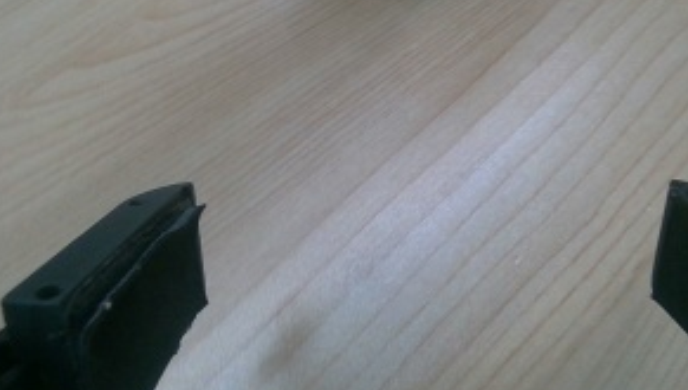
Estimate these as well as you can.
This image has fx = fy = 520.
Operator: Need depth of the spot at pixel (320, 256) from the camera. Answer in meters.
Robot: About 0.151 m.
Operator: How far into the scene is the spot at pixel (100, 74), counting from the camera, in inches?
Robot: About 7.0 in.
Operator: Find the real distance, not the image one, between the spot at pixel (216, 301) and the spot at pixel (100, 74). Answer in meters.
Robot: About 0.091 m.
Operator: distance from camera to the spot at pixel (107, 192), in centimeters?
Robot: About 16.3 cm.
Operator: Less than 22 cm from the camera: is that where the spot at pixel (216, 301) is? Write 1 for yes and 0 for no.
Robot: 1
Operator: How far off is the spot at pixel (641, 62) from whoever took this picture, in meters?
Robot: About 0.168 m.
